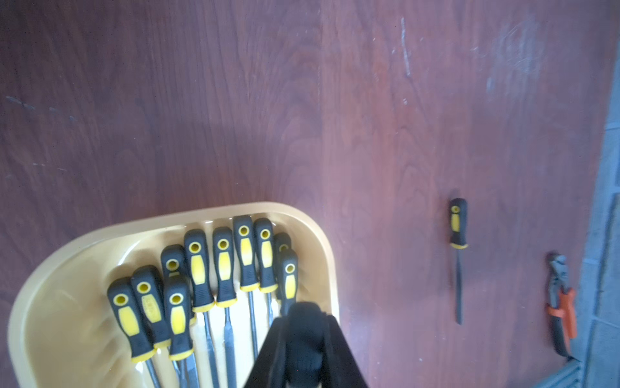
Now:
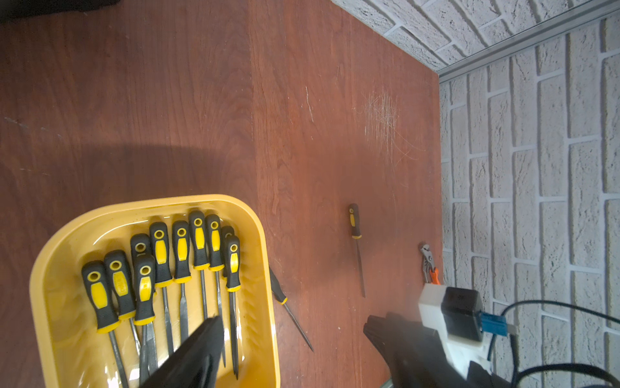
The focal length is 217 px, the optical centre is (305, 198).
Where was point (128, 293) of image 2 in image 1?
[162, 319]
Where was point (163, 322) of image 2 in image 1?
[206, 350]
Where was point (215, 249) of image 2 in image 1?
[266, 265]
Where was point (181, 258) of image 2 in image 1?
[224, 277]
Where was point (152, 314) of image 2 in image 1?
[189, 347]
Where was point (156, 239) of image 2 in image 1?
[191, 253]
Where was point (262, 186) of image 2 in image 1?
[330, 176]
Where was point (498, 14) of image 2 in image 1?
out of view
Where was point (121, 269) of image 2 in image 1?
[151, 291]
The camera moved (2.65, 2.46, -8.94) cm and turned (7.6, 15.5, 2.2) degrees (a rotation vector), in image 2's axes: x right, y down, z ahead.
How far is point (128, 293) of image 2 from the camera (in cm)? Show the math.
Same point in image 1: (162, 319)
Lens distortion: small, but non-square pixels can throw off triangulation
Depth ≈ 20.6 cm
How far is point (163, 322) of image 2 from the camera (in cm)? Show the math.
Same point in image 1: (206, 350)
Lens distortion: small, but non-square pixels can throw off triangulation
Depth ≈ 23.4 cm
